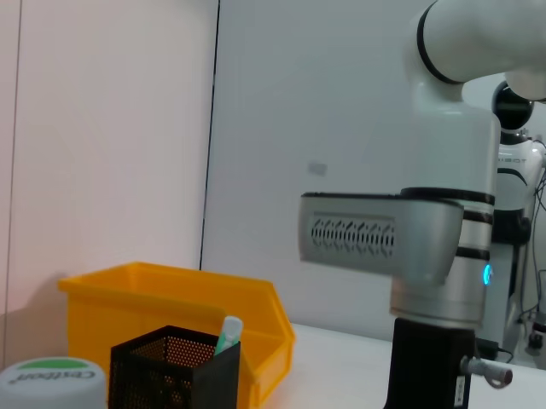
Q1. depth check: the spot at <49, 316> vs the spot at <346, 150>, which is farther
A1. The spot at <346, 150>.

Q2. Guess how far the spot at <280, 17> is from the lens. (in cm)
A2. 86.7 cm.

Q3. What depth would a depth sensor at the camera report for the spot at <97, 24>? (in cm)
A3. 64.0 cm.

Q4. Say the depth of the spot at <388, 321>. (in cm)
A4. 83.2 cm.

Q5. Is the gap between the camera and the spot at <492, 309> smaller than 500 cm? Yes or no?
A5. Yes.

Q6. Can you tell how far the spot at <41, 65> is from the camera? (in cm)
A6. 56.8 cm.

